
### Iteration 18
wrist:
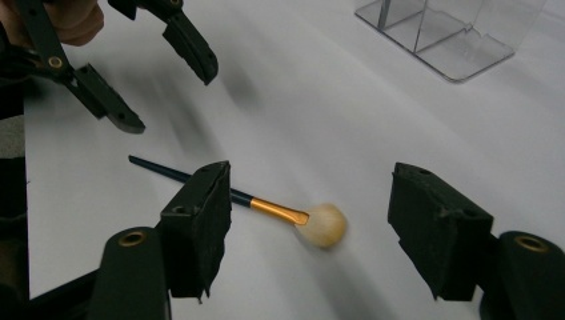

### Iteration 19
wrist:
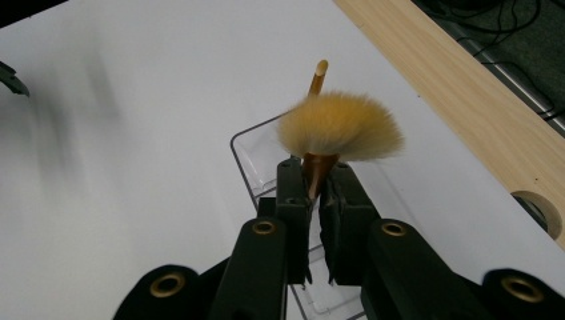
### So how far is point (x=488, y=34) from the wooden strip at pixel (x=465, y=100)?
About 46.9 inches.

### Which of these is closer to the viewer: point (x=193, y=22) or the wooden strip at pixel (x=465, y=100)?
Pretty sure it's the wooden strip at pixel (x=465, y=100).

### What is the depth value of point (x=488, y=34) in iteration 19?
Roughly 47.6 inches.

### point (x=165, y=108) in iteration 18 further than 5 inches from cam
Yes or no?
yes

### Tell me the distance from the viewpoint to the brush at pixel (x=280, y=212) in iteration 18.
The depth is 6.5 inches.

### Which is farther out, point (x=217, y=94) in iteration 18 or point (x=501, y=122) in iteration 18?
I'd go with point (x=217, y=94) in iteration 18.

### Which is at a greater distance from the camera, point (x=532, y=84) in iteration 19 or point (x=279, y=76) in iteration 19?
Looks like point (x=532, y=84) in iteration 19.

